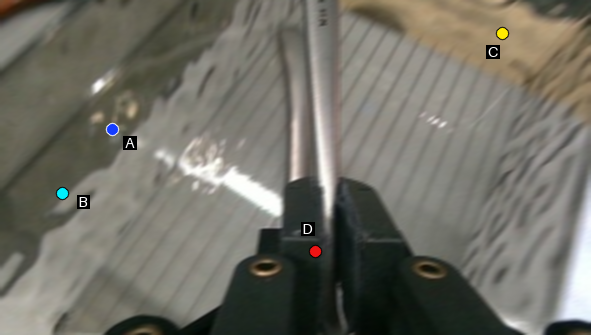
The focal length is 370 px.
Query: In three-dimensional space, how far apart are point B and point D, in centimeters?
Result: 10.5 cm
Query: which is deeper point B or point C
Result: point C
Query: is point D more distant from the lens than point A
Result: no
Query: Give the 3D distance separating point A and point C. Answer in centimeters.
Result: 20.9 cm
